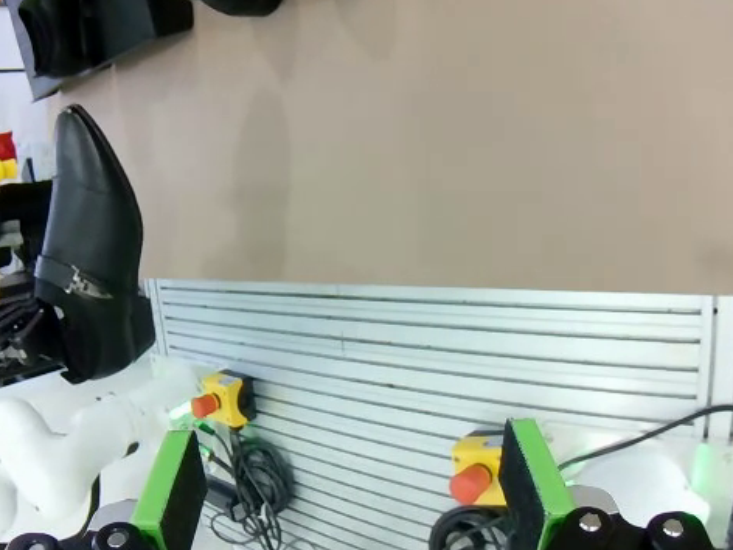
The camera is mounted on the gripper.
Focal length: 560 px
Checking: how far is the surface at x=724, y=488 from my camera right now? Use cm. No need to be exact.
48
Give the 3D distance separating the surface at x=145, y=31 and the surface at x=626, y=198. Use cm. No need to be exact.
58
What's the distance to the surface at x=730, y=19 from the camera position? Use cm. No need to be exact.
32
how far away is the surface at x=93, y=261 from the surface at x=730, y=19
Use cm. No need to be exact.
56
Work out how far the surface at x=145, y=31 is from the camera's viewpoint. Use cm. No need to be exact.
62
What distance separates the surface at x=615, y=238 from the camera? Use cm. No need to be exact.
41
